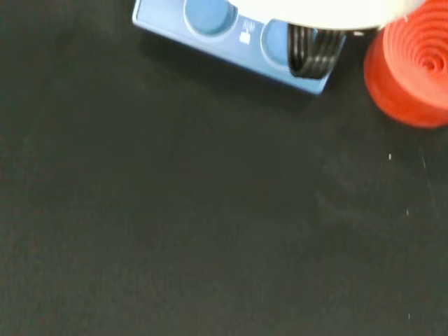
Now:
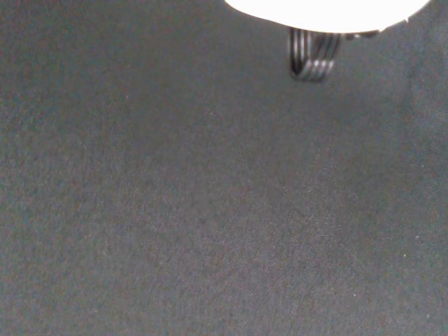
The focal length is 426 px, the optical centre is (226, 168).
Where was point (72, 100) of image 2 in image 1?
[95, 210]
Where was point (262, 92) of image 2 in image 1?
[219, 200]
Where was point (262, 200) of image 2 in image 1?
[221, 274]
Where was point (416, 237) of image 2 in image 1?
[330, 299]
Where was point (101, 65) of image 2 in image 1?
[115, 187]
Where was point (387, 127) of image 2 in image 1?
[302, 221]
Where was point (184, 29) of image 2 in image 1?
[168, 163]
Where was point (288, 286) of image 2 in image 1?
out of view
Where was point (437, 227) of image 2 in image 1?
[344, 292]
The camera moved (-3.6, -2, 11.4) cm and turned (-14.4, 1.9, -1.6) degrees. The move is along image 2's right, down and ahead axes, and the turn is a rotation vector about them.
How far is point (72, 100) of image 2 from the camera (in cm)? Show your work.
Same point in image 1: (95, 210)
Lens distortion: small
Without the rotation = (95, 210) rotated by (14.4, -1.9, 1.6) degrees = (79, 98)
Shift in x = 79 - 72 = 7 px, too small to triangulate
Depth ~ 22.3 cm
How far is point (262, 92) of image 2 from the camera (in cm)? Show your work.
Same point in image 1: (219, 200)
Lens distortion: small
Without the rotation = (219, 200) rotated by (14.4, -1.9, 1.6) degrees = (205, 92)
Shift in x = 205 - 262 = -57 px
Pixels from centre = 205 - 226 = -21 px
Depth = (focal length * move right - pixels from centre * move ahead) / shift = (426 * (-3.6) - (-21) * 11.4) / (-57) = (-1533.6 - (-239.4)) / (-57) = -1294.2 / (-57) = 22.7 cm
